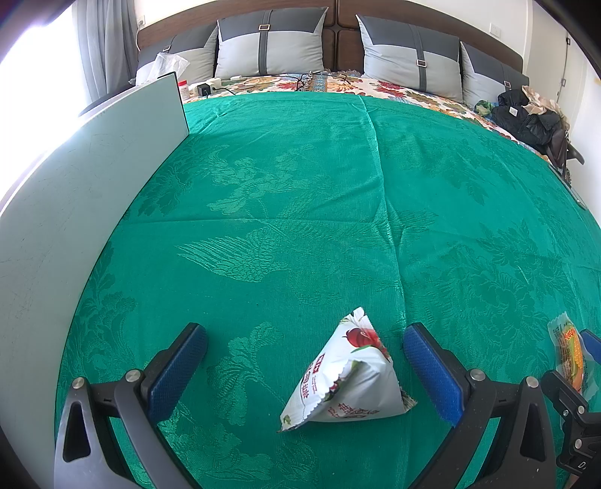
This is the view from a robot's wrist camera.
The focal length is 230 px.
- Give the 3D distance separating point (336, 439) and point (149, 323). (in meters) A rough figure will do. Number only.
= 0.12
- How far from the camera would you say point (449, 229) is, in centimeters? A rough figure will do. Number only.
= 16
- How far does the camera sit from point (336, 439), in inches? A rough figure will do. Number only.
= 3
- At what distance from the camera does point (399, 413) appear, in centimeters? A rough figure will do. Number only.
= 8
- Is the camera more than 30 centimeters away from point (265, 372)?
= no
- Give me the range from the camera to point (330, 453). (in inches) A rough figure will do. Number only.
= 3
